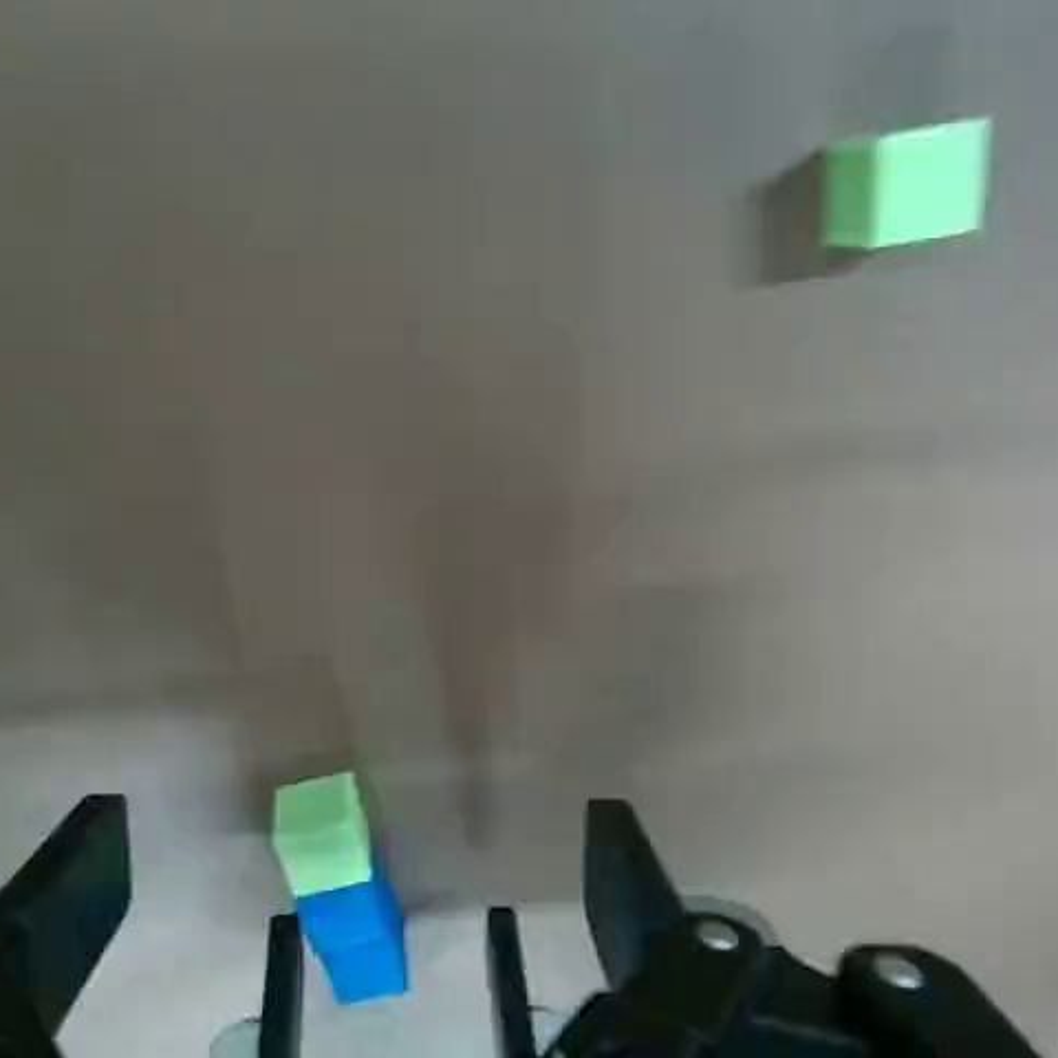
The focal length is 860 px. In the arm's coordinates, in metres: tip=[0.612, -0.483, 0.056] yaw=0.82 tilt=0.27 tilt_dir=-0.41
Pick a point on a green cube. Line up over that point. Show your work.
Green cube: pixel (902, 184)
Where the gripper would land: (355, 667)
Offset right in the image ~ 0.109 m
Offset up in the image ~ 0.107 m
Image right, in the arm's axes = (cos(yaw), sin(yaw)) = (cos(0.82), sin(0.82)) = (0.682, 0.731)
Image up, in the arm's axes = (-sin(yaw), cos(yaw)) = (-0.731, 0.682)
Move = offset right * image right + offset up * image up = 0.109 * (0.682, 0.731) + 0.107 * (-0.731, 0.682) = (-0.004, 0.153) m
Goal = tip + move = (0.612, -0.483) + (-0.004, 0.153) = (0.608, -0.330) m
Length of the move = sqrt((-0.004)**2 + 0.153**2) = 0.153 m
Lined up before moving (within 0.02 m)? 0.153 >= 0.02, so no
